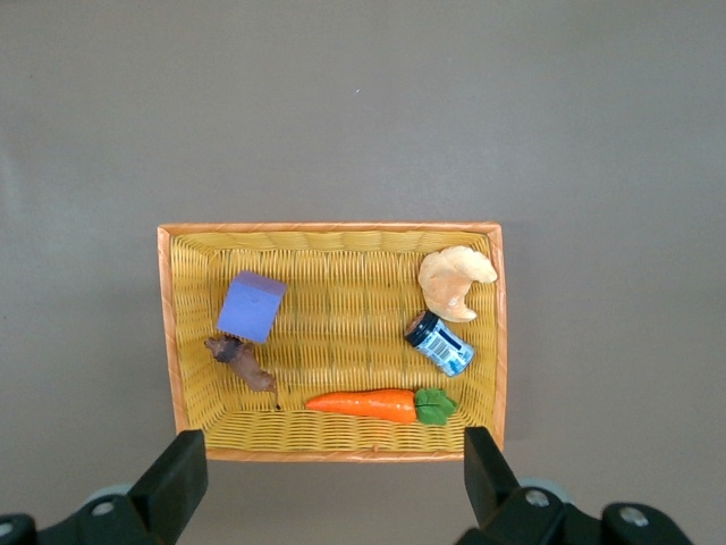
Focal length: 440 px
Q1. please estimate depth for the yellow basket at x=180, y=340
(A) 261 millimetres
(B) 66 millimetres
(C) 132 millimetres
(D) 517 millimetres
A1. (D) 517 millimetres

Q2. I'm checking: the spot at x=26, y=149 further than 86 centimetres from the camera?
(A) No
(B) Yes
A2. (A) No

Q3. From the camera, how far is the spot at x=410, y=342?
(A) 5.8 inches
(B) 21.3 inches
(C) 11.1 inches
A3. (B) 21.3 inches

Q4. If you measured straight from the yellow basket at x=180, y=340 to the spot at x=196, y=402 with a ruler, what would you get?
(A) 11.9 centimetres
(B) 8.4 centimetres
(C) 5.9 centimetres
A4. (B) 8.4 centimetres

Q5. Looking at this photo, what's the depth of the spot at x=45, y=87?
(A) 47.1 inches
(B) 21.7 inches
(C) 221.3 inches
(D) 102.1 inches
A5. (B) 21.7 inches

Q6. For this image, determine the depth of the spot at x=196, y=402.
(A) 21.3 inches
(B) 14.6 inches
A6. (A) 21.3 inches

